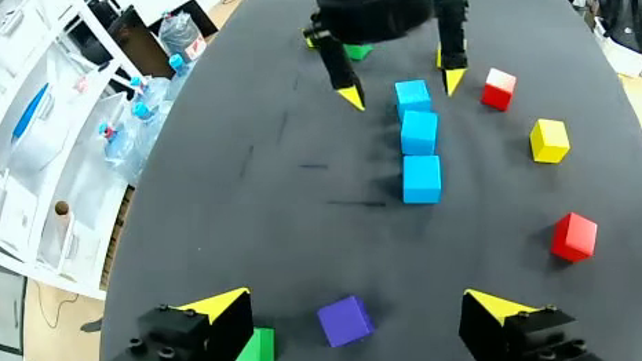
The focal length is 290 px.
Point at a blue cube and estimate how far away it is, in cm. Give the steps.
Location: (422, 185)
Edge pixels: (422, 156), (422, 203)
Size in the image = 203 - 156 = 47 px
True size ≈ 3.8 cm
Depth = focal length × true size / size in the image = 290 × 3.8 / 47 = 23.4 cm
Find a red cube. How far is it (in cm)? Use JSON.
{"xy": [576, 230], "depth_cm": 18.3}
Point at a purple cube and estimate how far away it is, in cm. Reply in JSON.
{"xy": [346, 323], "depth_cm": 18.8}
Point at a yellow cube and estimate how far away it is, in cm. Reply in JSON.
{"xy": [551, 146], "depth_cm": 21.9}
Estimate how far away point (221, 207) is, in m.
0.28
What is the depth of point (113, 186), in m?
1.13
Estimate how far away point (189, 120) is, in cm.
35.5
